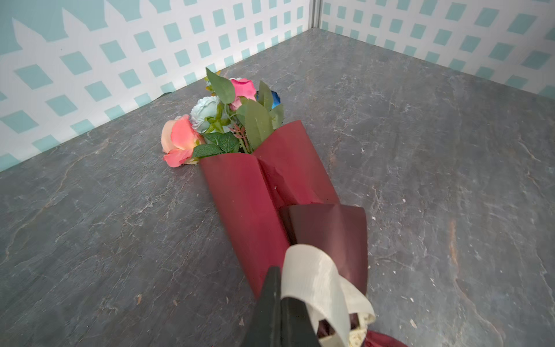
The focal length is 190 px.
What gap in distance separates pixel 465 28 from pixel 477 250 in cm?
50.3

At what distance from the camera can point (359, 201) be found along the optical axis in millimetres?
265

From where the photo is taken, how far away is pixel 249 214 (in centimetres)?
20.4

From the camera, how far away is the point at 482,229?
0.24 metres

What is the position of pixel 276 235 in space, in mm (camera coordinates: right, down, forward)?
(-4, 61, 188)

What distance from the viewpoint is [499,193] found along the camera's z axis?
267 millimetres

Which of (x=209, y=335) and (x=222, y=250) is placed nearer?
(x=209, y=335)

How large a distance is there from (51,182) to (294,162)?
1.246ft

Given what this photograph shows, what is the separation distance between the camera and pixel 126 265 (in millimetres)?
225

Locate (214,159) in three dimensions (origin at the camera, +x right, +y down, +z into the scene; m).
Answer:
(-0.086, -0.010, 0.249)

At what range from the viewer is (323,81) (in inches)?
17.91

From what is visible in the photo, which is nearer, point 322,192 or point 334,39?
point 322,192

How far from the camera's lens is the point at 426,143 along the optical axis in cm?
32.6

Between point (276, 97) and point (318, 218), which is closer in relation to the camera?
point (318, 218)

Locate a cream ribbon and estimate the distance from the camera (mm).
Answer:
(312, 279), 77 mm

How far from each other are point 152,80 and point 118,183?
260 mm

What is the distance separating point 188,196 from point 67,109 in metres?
0.32

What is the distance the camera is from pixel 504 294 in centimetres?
19.7
